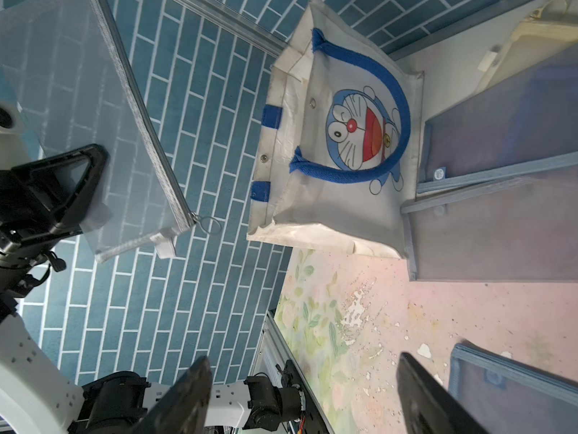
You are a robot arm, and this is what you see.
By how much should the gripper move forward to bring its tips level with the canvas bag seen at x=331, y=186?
26.5 cm or so.
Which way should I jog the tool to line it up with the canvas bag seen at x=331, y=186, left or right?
It's right for the canvas bag seen at x=331, y=186.
